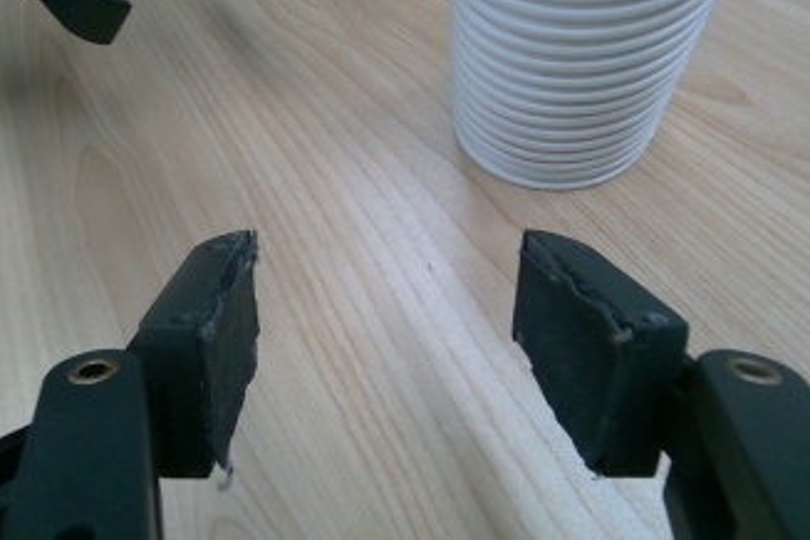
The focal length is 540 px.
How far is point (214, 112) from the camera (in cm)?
24.1
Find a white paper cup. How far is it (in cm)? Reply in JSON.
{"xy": [578, 18], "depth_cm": 12.7}
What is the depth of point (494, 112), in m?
0.167
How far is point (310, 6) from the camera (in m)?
0.266
